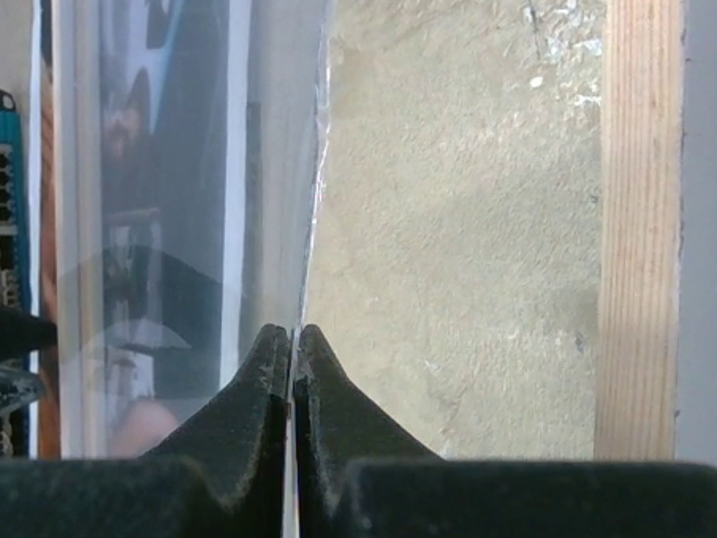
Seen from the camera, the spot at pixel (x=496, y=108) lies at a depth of 17.2cm.
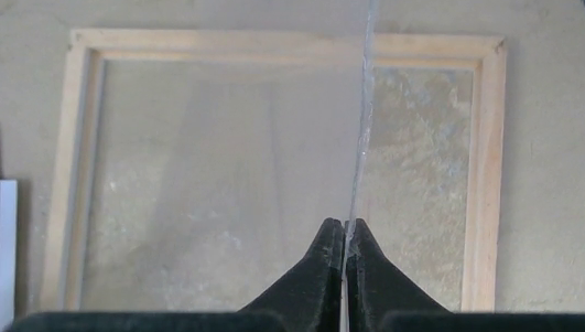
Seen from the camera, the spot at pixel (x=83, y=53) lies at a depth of 41.6cm.
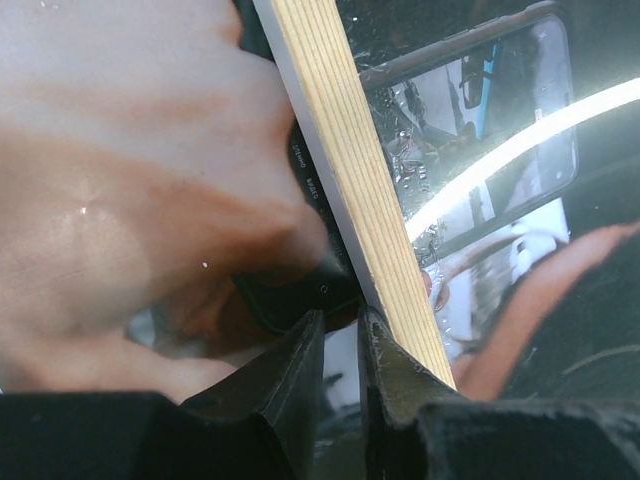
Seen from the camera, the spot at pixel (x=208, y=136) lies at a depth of 12.8cm.
